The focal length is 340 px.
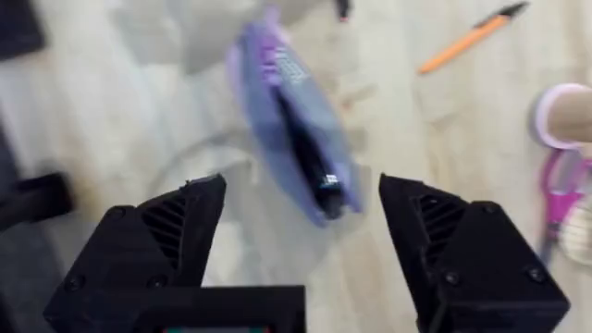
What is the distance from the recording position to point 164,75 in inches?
14.69

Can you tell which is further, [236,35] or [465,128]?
[465,128]

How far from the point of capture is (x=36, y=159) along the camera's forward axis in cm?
37.0

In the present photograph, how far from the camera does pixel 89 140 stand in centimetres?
37.4

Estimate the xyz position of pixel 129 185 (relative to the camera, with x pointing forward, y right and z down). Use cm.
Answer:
(38.5, -19.3, 2.7)

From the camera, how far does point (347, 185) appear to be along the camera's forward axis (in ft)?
1.032

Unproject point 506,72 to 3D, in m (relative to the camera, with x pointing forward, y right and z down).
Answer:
(0.414, 0.253, -0.109)

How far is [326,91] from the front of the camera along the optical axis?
39.3 centimetres

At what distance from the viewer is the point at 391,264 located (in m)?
0.435

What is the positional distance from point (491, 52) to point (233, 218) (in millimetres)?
369

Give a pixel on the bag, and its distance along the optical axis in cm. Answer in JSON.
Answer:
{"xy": [294, 129], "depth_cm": 30.7}

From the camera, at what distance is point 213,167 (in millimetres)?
392

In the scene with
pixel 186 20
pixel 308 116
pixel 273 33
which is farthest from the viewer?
pixel 186 20

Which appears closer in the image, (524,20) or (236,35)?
(236,35)

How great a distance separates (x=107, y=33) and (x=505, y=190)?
50.8 cm

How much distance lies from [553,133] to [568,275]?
211mm

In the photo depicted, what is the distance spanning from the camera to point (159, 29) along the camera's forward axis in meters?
0.366

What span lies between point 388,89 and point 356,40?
0.222 ft
